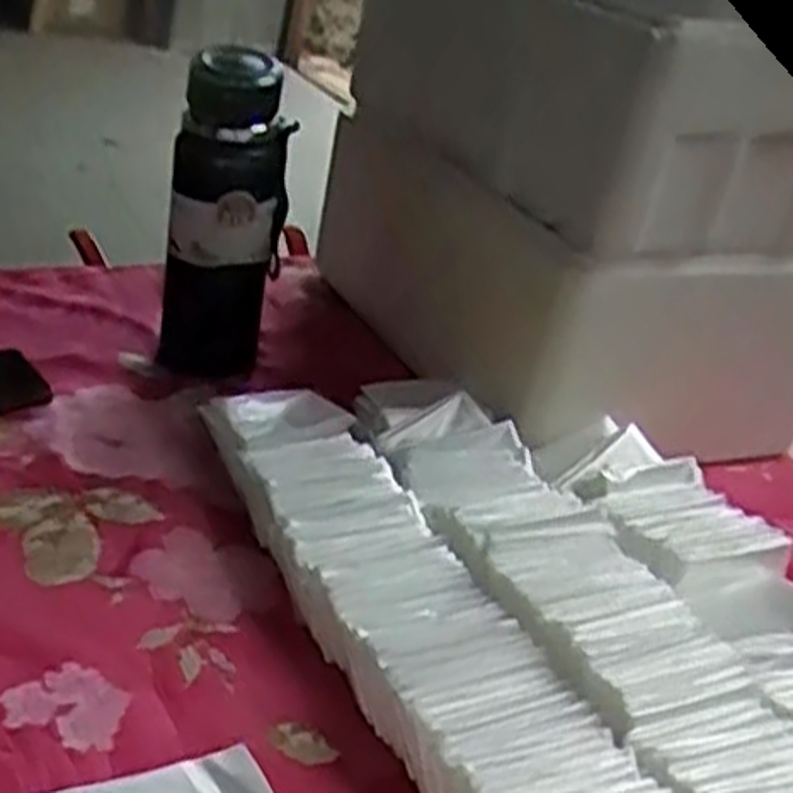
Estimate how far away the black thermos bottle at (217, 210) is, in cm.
81.4
